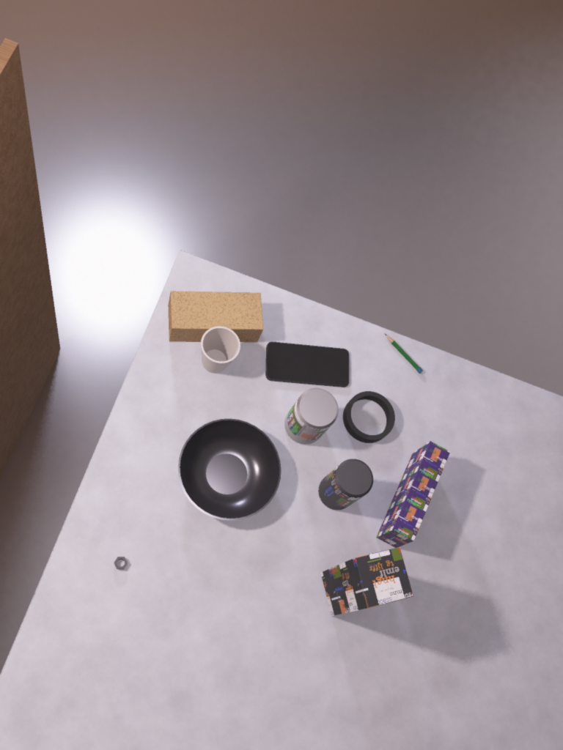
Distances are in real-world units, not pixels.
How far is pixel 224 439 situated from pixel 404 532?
0.349 m

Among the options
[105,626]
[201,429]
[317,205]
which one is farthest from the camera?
[317,205]

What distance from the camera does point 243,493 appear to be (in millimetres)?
1399

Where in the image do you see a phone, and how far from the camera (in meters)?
[307, 364], 1.503 meters

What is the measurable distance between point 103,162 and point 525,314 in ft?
4.732

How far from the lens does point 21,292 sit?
166.6 centimetres

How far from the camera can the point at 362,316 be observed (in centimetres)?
251.3

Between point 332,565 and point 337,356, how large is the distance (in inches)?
15.26

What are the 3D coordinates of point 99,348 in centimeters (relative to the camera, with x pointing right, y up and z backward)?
(-52.2, 7.5, -230.2)

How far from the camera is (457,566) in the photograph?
1439 millimetres

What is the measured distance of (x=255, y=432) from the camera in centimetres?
140.8

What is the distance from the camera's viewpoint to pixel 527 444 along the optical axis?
1.550 meters

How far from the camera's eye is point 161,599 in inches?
51.85

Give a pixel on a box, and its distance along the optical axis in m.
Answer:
[214,313], 1.438 m

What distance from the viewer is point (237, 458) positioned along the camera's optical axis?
1.419 m

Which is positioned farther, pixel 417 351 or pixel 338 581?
pixel 417 351

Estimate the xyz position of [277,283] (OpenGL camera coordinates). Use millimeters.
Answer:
(-13, 285, -2491)

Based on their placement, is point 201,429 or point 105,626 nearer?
point 105,626

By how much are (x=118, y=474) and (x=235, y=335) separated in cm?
31.4
